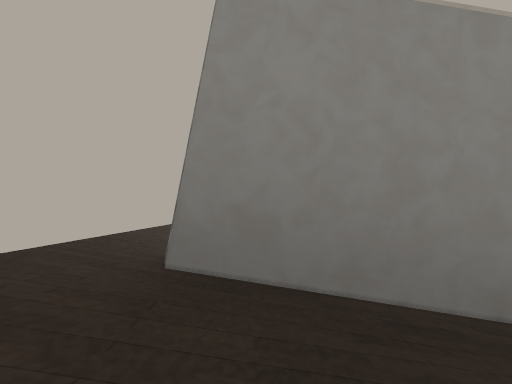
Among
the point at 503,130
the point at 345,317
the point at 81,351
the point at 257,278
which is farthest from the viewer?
the point at 503,130

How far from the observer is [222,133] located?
1.875m

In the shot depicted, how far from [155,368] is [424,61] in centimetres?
295.6

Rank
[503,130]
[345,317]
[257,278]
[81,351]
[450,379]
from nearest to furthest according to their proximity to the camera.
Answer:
[81,351] → [450,379] → [345,317] → [257,278] → [503,130]

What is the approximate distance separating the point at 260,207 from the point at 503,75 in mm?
2618

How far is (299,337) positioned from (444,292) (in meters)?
1.578

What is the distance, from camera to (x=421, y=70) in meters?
1.966

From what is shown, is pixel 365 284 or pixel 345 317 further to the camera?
pixel 365 284

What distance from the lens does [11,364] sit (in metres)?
0.659

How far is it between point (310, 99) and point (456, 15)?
1679mm

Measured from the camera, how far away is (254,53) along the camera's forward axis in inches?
76.67

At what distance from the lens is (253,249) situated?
1792mm

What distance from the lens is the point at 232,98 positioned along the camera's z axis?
75.01 inches

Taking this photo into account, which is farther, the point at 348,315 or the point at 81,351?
the point at 348,315

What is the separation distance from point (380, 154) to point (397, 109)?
18.14 inches

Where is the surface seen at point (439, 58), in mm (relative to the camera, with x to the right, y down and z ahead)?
(1737, -1264, 1981)

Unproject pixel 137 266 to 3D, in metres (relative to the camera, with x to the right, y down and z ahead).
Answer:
(-0.963, 0.605, 1.700)

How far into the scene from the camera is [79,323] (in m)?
0.901

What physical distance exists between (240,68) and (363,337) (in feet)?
7.297

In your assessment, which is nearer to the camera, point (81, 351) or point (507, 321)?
point (81, 351)

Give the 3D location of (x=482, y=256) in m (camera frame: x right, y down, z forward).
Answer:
(1.978, 0.563, 1.827)

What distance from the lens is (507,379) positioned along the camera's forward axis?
0.997m

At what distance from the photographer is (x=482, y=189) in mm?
1879
